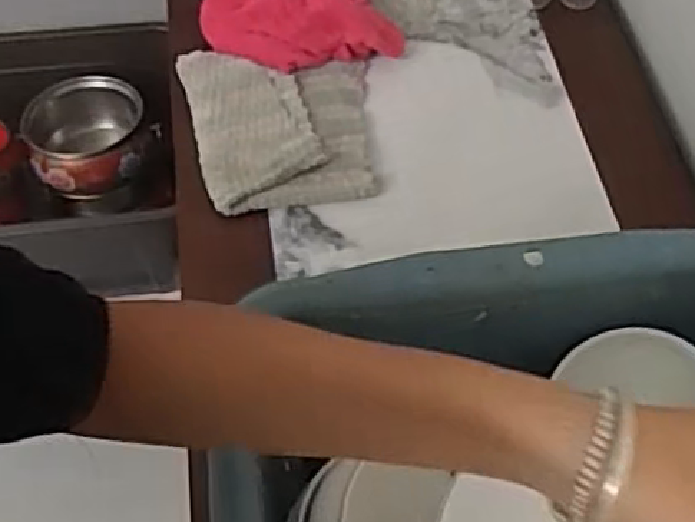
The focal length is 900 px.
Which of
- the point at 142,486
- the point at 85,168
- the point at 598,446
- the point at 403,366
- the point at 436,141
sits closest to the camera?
the point at 598,446

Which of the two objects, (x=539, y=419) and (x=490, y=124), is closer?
(x=539, y=419)

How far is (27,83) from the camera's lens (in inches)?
52.40

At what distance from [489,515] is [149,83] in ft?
2.84

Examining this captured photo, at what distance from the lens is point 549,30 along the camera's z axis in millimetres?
869

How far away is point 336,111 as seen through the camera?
0.78m

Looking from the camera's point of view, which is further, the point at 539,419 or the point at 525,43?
the point at 525,43

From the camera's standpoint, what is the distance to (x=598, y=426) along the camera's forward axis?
12.00 inches

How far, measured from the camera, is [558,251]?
54.1 cm

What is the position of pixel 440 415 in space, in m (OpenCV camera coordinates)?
(0.033, 0.054, 0.326)

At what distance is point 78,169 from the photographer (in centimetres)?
121.5

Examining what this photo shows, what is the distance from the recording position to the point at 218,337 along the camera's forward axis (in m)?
0.36

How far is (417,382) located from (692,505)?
98 mm

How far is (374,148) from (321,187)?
73 mm

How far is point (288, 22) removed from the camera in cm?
78.5

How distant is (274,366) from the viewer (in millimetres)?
352

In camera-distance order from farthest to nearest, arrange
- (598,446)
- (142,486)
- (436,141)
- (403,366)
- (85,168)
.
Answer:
(85,168)
(436,141)
(142,486)
(403,366)
(598,446)

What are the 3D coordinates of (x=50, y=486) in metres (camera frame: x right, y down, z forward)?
(-0.234, 0.177, 0.719)

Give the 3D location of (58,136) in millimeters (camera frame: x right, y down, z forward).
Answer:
(-424, -181, 1300)

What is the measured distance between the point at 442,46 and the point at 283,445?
54.9 cm

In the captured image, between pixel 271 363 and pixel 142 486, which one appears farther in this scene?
pixel 142 486

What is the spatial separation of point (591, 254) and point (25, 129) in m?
0.94

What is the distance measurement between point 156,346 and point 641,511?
196 mm
